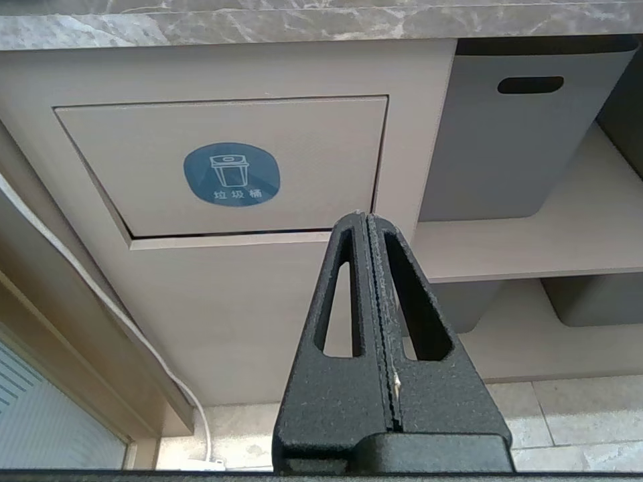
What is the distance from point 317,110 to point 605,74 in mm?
364

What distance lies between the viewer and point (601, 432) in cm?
92.6

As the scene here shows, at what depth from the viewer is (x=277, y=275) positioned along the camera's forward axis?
609mm

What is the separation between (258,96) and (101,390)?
22.64 inches

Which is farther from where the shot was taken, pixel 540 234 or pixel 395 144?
pixel 540 234

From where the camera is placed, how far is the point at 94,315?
0.587 meters

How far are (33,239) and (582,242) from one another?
0.763 meters

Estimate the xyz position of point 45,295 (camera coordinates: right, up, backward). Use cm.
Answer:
(-33.7, -6.6, -53.6)

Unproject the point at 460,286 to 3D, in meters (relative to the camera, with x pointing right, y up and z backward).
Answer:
(0.271, -0.089, -0.854)

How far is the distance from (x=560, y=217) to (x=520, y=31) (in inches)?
19.46

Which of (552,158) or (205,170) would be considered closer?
(205,170)

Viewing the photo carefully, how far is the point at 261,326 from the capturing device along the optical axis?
71.4cm

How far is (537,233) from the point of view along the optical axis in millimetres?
709

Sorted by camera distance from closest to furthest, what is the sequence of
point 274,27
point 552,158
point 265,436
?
point 274,27 → point 552,158 → point 265,436

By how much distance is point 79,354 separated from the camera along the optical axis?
0.636 m

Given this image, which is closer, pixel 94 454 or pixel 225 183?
pixel 225 183

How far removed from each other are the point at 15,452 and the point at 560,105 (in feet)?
2.562

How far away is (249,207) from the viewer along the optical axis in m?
0.520

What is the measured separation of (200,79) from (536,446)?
957 millimetres

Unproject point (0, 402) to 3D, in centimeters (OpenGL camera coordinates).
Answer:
(-36.4, -18.3, -49.6)

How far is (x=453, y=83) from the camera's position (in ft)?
1.681

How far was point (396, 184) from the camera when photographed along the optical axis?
490mm

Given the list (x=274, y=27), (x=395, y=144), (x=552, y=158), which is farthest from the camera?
(x=552, y=158)
